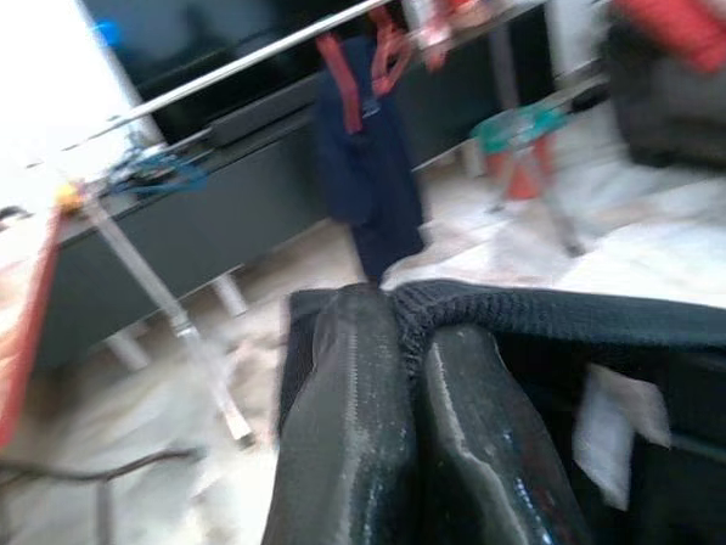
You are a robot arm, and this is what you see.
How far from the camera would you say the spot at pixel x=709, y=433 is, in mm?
91 millimeters.
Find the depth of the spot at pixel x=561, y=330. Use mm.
79 millimeters.
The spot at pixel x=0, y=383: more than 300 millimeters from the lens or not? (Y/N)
Y.
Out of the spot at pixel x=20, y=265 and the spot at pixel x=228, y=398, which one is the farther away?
The spot at pixel x=228, y=398.
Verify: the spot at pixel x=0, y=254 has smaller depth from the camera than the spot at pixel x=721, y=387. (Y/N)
N.
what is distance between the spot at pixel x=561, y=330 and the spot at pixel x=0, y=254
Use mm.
1092 millimeters.
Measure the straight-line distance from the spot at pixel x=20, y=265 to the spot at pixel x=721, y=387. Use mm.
979 millimeters.
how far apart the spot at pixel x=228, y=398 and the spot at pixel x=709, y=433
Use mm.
1188 millimeters.
